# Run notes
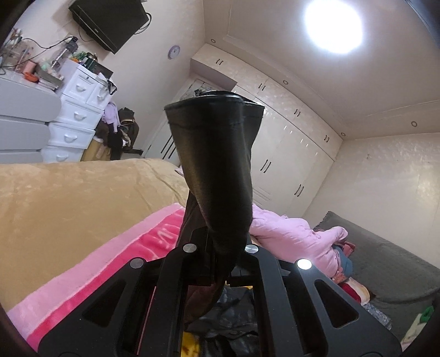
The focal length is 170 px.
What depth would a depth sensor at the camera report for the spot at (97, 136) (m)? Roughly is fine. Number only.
1.2
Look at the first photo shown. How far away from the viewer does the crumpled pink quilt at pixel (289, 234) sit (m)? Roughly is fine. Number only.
1.0
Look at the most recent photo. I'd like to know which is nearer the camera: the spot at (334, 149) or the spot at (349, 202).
spot at (349, 202)
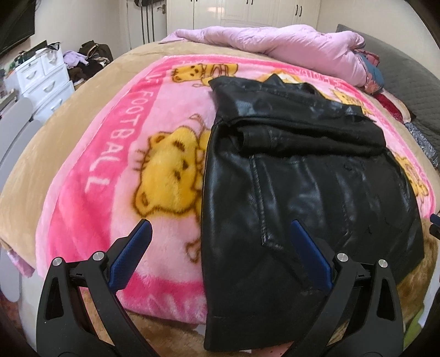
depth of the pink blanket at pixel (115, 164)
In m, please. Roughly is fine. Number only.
0.2
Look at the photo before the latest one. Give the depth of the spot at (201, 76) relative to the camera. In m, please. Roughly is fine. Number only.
3.1
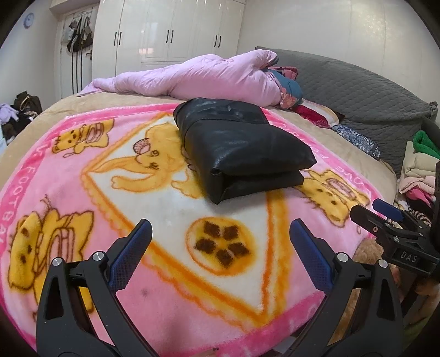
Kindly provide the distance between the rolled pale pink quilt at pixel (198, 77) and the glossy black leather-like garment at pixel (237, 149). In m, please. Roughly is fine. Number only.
0.7
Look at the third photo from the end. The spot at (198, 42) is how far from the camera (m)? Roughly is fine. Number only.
2.3
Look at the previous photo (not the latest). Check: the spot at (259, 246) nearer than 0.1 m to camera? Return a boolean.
False
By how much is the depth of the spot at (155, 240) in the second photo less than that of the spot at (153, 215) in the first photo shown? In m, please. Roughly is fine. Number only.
0.4
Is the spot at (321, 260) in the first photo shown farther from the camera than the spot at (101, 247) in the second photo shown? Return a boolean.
True
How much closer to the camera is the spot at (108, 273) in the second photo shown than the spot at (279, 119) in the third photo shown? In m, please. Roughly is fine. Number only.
0.7
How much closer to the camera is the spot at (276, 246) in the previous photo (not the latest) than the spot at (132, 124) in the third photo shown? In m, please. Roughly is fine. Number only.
0.3
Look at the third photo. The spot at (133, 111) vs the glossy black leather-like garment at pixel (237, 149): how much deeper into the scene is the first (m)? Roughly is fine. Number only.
0.3
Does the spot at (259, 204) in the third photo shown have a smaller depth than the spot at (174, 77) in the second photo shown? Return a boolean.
True
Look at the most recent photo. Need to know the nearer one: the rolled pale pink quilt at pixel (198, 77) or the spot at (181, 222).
spot at (181, 222)
